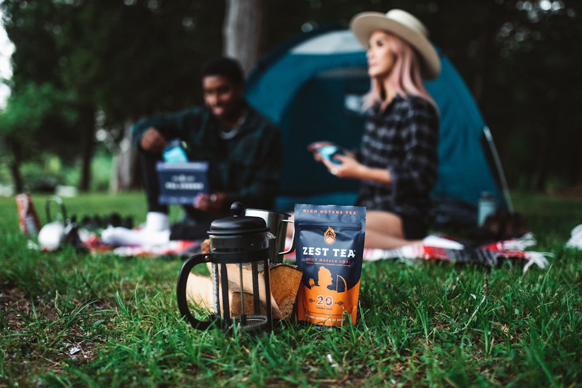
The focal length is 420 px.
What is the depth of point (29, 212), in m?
2.629
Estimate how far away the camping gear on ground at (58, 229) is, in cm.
228.3
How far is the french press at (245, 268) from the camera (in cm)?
106.9
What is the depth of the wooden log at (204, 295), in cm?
116.9
